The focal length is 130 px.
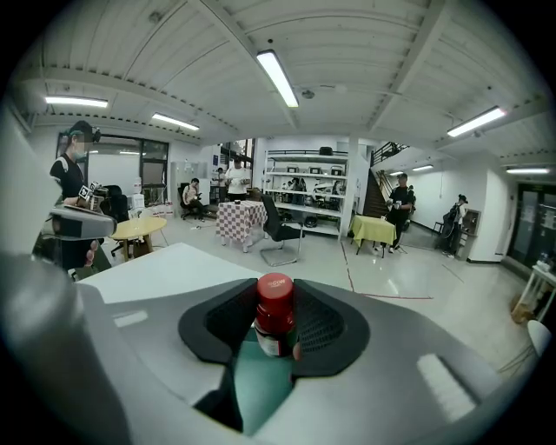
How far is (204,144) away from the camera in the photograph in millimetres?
4680

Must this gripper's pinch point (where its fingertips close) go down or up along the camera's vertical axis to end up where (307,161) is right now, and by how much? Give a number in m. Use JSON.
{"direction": "up", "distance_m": 1.582}

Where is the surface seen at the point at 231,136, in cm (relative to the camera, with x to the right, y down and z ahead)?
(-155.7, -296.0, 413.0)

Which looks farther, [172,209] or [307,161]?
[172,209]

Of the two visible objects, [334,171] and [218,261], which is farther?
[334,171]

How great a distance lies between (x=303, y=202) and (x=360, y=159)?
3187mm

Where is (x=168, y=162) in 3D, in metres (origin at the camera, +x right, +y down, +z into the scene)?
(-3.958, -2.083, 3.884)

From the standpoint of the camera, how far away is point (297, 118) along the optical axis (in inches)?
116.80

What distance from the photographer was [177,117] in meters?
2.673

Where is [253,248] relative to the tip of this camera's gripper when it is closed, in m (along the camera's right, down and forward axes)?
(-0.405, 0.481, 2.297)

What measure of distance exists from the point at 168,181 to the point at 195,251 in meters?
5.228

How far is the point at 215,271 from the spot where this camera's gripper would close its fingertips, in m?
0.413

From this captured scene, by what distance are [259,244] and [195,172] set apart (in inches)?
160.11

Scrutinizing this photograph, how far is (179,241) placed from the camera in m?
2.373

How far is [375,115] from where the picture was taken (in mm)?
2003

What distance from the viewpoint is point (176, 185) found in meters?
3.807

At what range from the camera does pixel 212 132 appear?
4.018 meters

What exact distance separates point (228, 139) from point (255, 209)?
3.707m

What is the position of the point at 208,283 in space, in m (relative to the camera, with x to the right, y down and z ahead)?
(-0.209, 0.203, 0.368)

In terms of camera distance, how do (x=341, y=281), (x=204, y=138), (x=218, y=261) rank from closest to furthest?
1. (x=218, y=261)
2. (x=341, y=281)
3. (x=204, y=138)

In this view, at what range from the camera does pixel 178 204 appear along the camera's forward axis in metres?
3.953

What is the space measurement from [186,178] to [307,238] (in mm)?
4527

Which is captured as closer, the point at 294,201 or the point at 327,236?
the point at 327,236

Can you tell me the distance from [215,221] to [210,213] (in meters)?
0.352

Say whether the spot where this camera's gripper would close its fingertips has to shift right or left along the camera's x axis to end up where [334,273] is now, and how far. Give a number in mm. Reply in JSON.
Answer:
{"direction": "right", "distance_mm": 867}

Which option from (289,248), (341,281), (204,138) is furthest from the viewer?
(204,138)

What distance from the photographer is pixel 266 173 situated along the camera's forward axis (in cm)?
329.9
